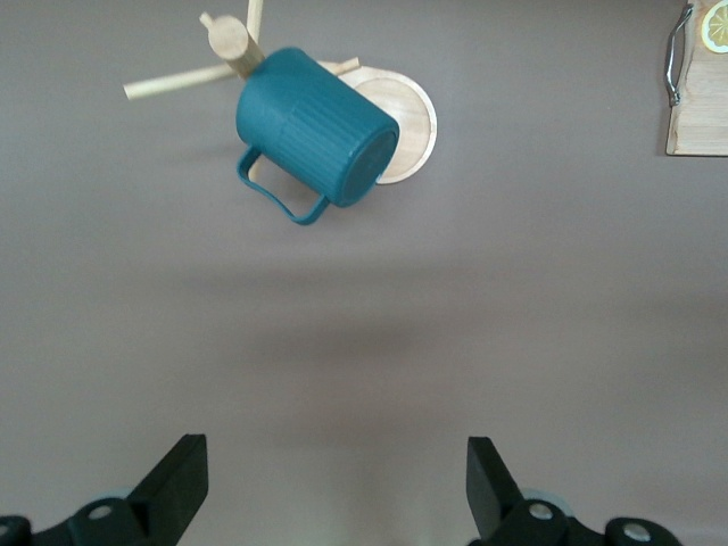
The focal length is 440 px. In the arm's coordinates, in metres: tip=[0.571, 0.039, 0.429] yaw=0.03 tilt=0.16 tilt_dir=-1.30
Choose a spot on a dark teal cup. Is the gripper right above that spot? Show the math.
Dark teal cup: at (299, 118)
Going straight down, the gripper lands at: (346, 245)
Gap right in the image ≈ -0.027 m
Gap up in the image ≈ 0.133 m
Image right, in the arm's axes = (cos(yaw), sin(yaw)) = (cos(0.03), sin(0.03)) = (1.000, 0.030)
Image up, in the arm's axes = (-sin(yaw), cos(yaw)) = (-0.030, 1.000)
Move = gap right × image right + gap up × image up = -0.027 × (1.000, 0.030) + 0.133 × (-0.030, 1.000) = (-0.031, 0.132) m
Goal = tip + move = (0.571, 0.039) + (-0.031, 0.132) = (0.540, 0.171) m
Length of the move = √((-0.031)² + 0.132²) = 0.136 m
Lined up (within 0.02 m)? 0.136 ≥ 0.02, so no
